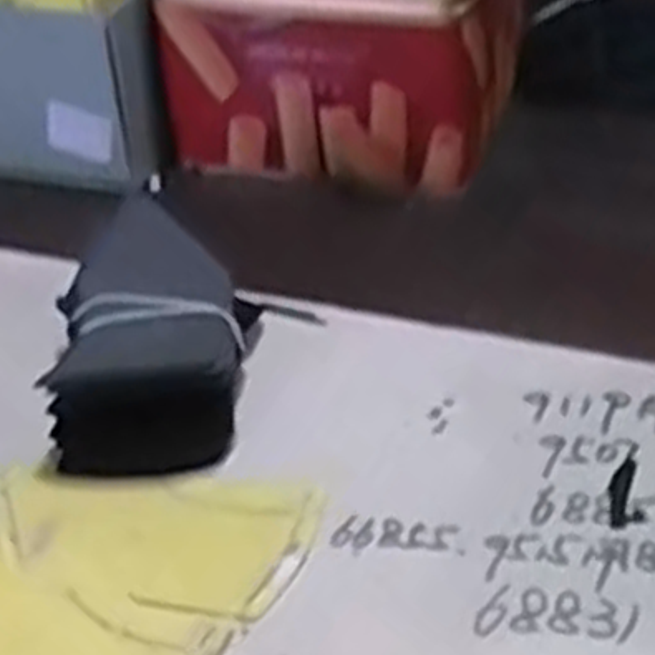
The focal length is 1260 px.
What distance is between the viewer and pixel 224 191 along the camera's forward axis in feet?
2.496

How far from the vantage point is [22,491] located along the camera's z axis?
531mm

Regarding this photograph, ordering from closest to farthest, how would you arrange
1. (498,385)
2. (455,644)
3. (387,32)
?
(455,644)
(498,385)
(387,32)

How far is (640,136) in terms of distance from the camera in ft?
2.484

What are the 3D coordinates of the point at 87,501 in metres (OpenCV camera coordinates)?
(-0.100, 0.073, 0.528)

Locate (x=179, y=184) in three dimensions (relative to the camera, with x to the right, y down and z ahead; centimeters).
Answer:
(-8.7, -8.4, 76.0)

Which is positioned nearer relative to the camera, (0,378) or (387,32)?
(0,378)

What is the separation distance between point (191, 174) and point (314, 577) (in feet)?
1.116

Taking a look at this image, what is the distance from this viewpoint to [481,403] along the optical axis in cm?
56.2

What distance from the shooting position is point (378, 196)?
72.9cm

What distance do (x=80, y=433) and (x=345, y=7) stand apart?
28.1 centimetres

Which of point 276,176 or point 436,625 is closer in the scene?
point 436,625

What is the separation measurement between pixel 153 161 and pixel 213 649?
1.224 ft

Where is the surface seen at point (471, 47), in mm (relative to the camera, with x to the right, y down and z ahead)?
(78, -151, 690)

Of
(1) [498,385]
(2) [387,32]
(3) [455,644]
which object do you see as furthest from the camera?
(2) [387,32]

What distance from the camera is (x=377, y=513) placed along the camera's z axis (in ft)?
1.674

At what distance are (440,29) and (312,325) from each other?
173 mm

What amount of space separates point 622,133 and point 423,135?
138 millimetres

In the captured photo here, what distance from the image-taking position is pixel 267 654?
45.7cm

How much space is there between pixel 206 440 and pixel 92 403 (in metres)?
0.051

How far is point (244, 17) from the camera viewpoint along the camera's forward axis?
69.2 centimetres

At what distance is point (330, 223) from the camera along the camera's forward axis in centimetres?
74.1

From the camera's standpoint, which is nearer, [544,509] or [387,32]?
[544,509]
